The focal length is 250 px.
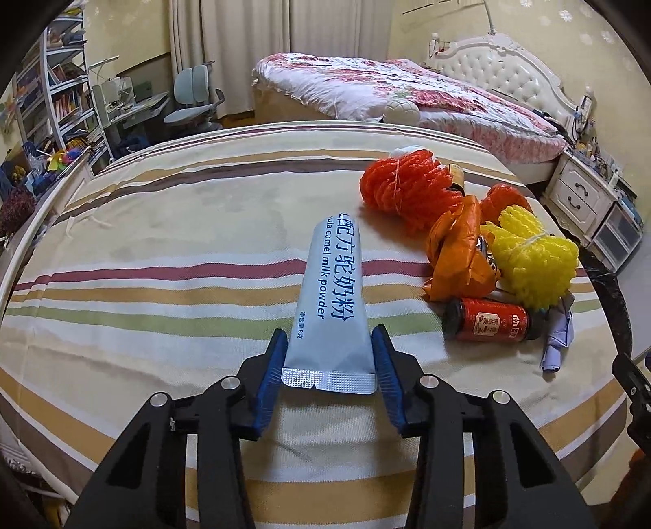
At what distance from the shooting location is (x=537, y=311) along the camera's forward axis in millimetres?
118

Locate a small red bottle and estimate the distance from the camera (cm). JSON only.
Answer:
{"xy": [486, 324], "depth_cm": 11.1}

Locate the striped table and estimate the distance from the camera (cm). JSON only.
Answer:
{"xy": [162, 245], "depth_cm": 17.1}

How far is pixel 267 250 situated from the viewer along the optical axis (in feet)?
0.547

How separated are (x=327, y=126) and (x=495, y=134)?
2.549 feet

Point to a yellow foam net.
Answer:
(533, 260)

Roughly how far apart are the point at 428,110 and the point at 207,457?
0.782m

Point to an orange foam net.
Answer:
(403,189)

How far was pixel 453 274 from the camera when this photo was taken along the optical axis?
12.5 centimetres

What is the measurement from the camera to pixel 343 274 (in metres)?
0.122

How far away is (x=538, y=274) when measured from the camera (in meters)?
0.109

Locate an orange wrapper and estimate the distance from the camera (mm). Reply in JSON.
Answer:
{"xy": [455, 252], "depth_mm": 128}

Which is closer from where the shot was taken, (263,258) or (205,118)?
(263,258)

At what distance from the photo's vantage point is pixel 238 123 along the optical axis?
2098mm

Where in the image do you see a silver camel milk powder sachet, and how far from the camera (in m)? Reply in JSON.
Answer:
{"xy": [332, 293], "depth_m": 0.118}

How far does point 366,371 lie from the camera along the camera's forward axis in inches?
4.03

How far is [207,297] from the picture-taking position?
0.463 ft

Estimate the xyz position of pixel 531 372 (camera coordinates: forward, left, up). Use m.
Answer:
(0.110, -0.128, -0.063)

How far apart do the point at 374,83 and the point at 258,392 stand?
88.5 cm

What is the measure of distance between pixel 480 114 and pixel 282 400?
102.8cm

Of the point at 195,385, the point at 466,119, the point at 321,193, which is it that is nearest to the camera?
the point at 195,385

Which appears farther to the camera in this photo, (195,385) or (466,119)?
(466,119)

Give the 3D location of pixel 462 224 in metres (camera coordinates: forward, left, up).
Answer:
(0.132, -0.080, 0.030)
